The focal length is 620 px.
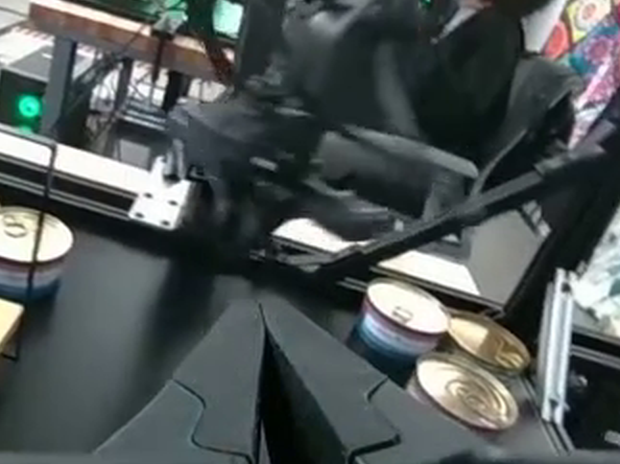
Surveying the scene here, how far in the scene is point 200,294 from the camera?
1.991 ft

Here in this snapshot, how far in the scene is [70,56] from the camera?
161.5 cm

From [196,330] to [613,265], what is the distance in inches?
124.23

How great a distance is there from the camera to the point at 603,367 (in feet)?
2.440

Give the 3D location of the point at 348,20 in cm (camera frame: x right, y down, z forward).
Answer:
(2.0, -11.6, 34.8)

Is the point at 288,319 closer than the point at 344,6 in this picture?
Yes

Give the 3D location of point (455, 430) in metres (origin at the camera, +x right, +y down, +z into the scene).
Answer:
(0.015, 0.021, 0.068)

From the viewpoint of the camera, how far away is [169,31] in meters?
1.591

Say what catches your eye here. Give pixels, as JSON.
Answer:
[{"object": "person", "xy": [492, 8]}]

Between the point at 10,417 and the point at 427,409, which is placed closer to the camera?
the point at 427,409

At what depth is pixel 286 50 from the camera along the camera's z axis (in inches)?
16.44

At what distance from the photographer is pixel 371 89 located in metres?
0.360

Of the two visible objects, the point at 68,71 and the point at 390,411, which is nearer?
the point at 390,411

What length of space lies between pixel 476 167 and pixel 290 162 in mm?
1666

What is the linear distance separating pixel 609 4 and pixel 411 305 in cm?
388.8

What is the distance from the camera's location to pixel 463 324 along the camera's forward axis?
67.9cm

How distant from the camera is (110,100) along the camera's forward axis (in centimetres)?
246.4

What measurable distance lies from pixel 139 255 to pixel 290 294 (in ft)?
0.540
